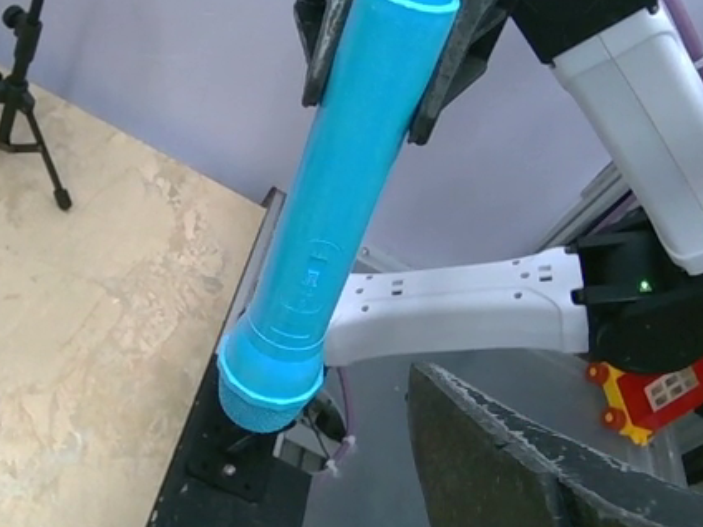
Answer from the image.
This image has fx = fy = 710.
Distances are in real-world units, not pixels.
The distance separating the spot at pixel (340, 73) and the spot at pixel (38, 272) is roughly 495 millimeters.
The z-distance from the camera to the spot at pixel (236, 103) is 801 millimeters.
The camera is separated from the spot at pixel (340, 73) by 230 millimeters.
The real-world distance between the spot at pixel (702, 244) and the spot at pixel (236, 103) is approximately 510 millimeters.
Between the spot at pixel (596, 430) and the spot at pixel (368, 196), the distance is 730 millimeters.
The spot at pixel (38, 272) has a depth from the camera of 628 millimeters.
